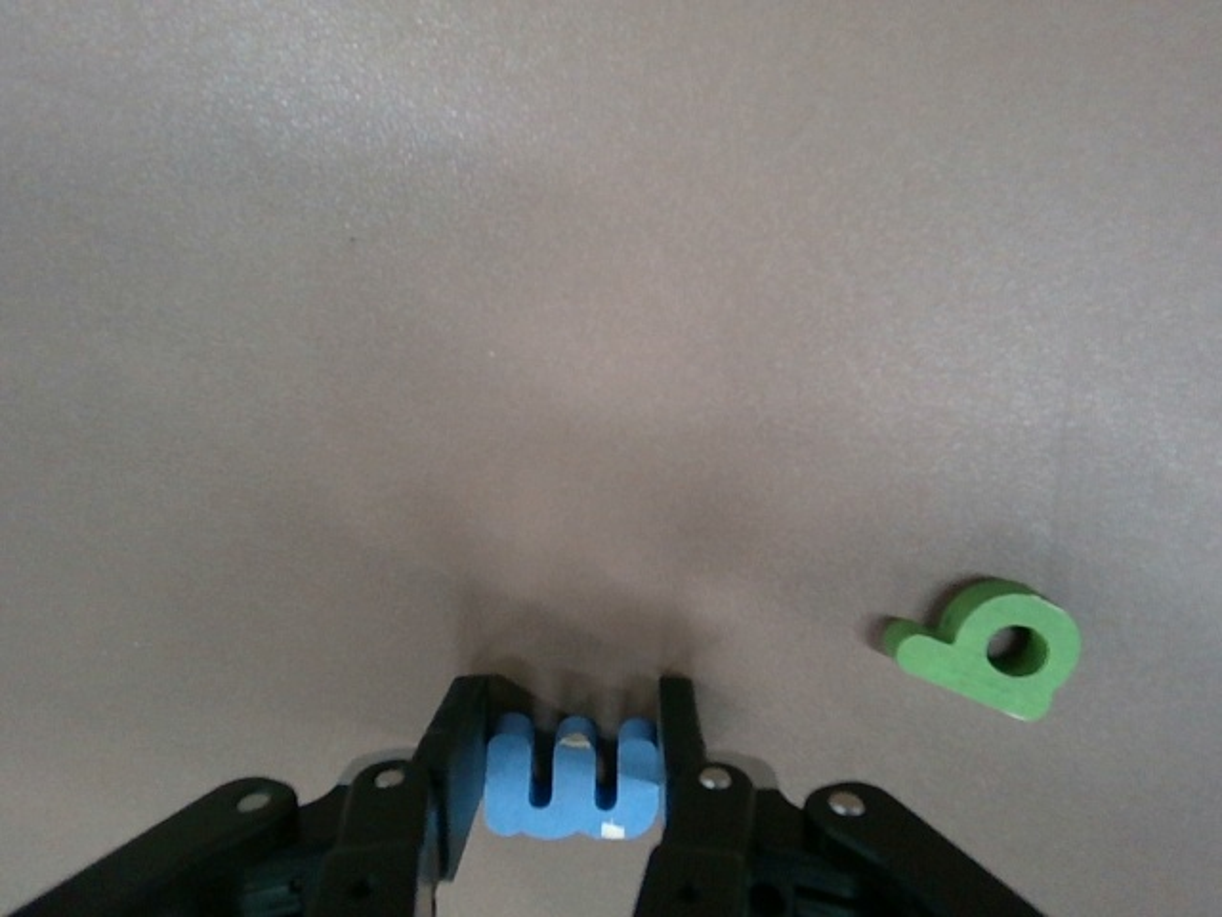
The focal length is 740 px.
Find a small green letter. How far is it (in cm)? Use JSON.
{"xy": [1016, 682], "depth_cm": 14.2}
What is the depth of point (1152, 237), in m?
0.129
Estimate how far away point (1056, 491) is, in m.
0.140
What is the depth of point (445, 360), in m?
0.141
